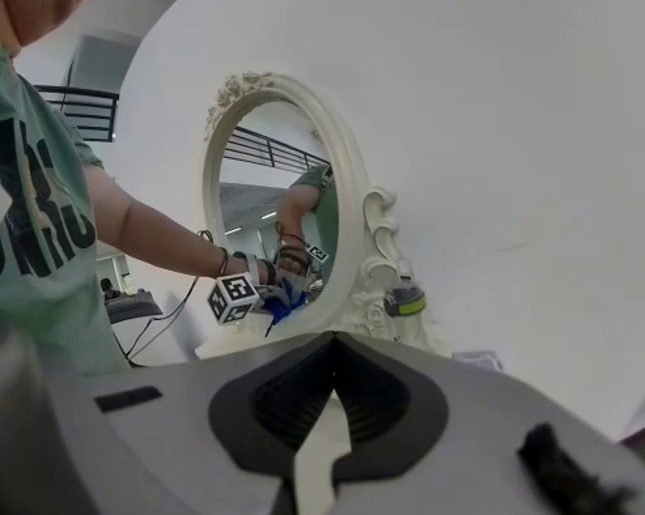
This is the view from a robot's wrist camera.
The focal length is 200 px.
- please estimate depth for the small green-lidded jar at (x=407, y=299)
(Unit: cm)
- approximately 24.5 cm
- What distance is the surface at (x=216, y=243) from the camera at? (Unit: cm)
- approximately 57.0 cm
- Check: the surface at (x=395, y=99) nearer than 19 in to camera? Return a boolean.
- true
